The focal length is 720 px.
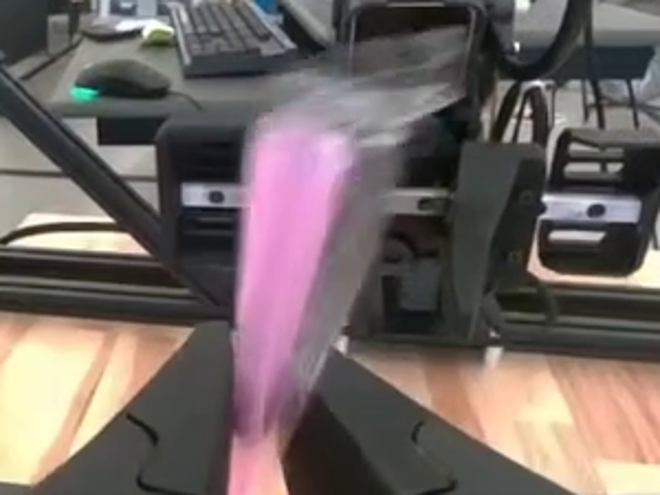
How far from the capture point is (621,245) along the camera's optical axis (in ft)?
0.968

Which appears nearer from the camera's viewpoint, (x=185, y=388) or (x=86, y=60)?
(x=185, y=388)

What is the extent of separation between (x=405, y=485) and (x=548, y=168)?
0.782 ft

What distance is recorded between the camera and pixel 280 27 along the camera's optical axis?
1.083 metres

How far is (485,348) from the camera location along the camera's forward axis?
54.1 cm

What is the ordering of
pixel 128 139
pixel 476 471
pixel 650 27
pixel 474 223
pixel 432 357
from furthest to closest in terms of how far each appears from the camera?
pixel 650 27
pixel 128 139
pixel 432 357
pixel 474 223
pixel 476 471

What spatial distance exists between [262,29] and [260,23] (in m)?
0.058

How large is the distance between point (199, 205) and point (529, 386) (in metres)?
0.307

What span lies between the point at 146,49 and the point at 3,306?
2.013ft

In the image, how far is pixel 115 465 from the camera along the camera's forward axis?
0.202ft

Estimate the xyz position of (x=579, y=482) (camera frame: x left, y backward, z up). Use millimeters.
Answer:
(-137, -440, -133)

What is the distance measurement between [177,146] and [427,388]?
11.18 inches

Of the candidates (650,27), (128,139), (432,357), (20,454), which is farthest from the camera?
(650,27)

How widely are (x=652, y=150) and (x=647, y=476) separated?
0.246 meters

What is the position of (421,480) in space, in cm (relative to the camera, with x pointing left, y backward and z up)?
(-0.7, -6.4, -2.0)

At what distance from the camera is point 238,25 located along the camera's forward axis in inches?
42.91

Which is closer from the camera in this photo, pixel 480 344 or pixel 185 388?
pixel 185 388

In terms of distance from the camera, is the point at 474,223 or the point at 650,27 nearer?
the point at 474,223

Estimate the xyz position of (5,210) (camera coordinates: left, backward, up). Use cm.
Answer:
(115.3, -238.7, 13.2)

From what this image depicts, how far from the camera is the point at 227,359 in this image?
0.090 metres

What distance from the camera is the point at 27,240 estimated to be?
61.8cm

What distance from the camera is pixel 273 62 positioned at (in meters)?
0.943

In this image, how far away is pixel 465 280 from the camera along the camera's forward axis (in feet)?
0.925
